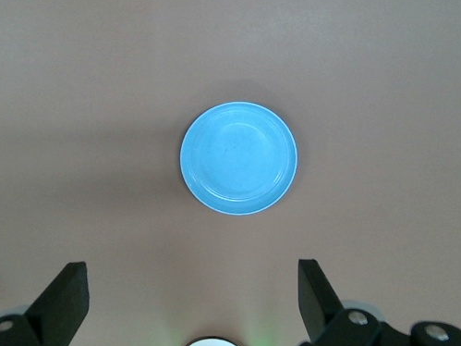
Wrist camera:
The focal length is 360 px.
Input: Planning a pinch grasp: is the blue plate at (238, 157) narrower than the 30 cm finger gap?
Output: yes
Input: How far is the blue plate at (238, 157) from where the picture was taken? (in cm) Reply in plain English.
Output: The camera is 62.0 cm from the blue plate at (238, 157).
